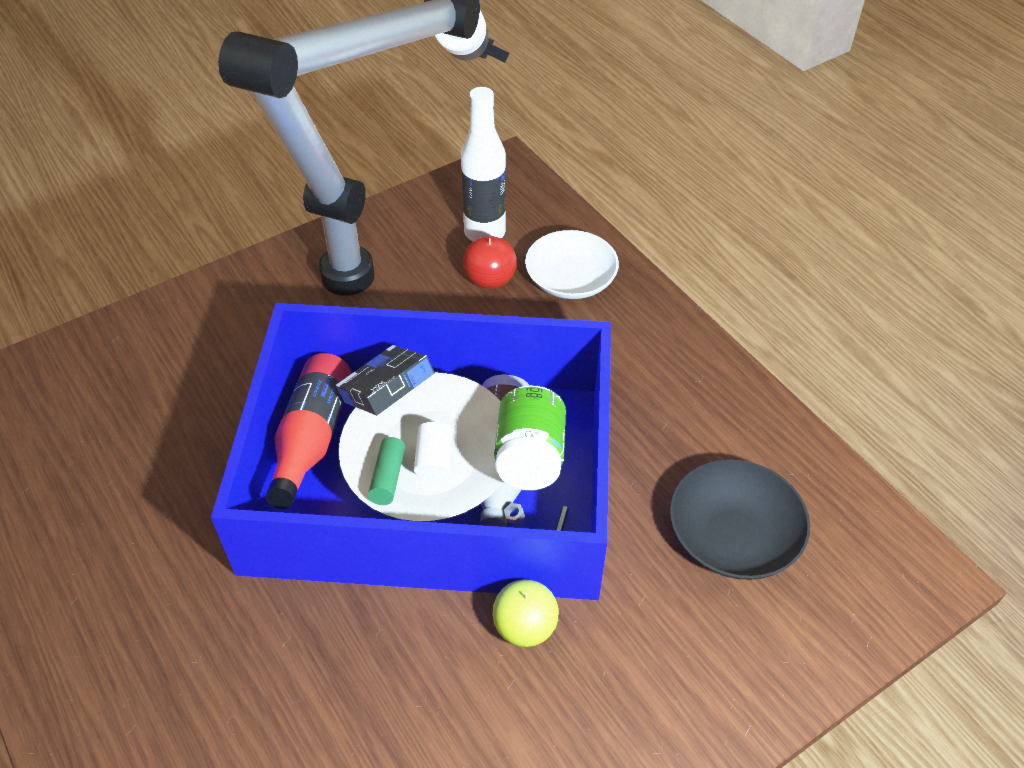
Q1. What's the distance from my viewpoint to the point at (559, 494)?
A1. approximately 120.1 cm

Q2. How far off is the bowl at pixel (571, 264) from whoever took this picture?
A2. approximately 144.1 cm

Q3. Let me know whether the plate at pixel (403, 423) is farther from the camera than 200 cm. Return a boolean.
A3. false

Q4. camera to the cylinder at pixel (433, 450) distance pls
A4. approximately 112.2 cm

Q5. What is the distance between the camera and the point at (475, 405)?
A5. approximately 119.5 cm

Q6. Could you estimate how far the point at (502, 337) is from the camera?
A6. approximately 123.3 cm

